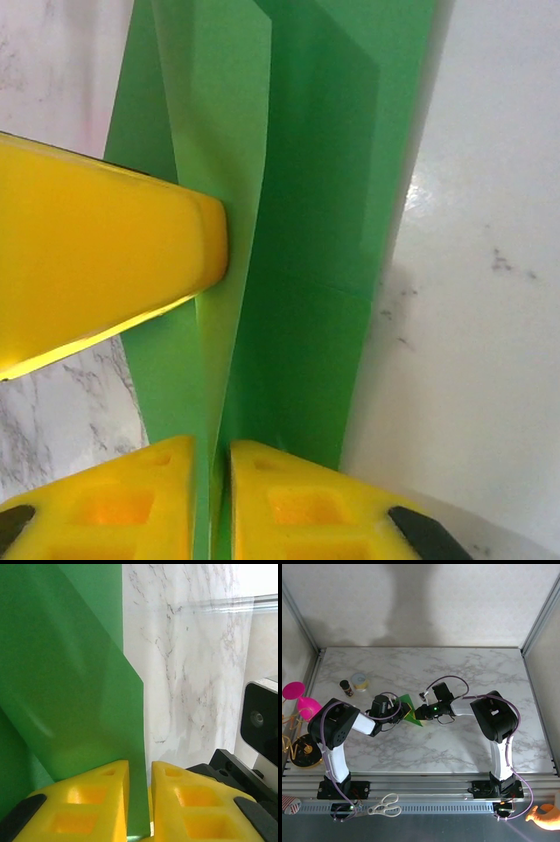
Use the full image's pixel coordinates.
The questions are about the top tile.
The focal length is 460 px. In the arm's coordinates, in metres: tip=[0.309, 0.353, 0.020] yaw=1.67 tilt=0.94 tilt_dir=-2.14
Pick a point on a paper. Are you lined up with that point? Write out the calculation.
Paper: pixel (330, 232)
Where the gripper would land, going straight down: (214, 461)
Gap right in the image ≈ 0.023 m
Gap up in the image ≈ 0.044 m
Image right, in the arm's axes = (cos(yaw), sin(yaw)) = (cos(1.67), sin(1.67)) = (-0.099, 0.995)
Image up, in the arm's axes = (-sin(yaw), cos(yaw)) = (-0.995, -0.099)
Move = gap right × image right + gap up × image up = 0.023 × (-0.099, 0.995) + 0.044 × (-0.995, -0.099) = (-0.046, 0.019) m
Goal = tip + move = (0.309, 0.353) + (-0.046, 0.019) = (0.263, 0.372) m
Distance to move = √((-0.046)² + 0.019²) = 0.050 m
Lined up (within 0.02 m)? 0.050 ≥ 0.02, so no
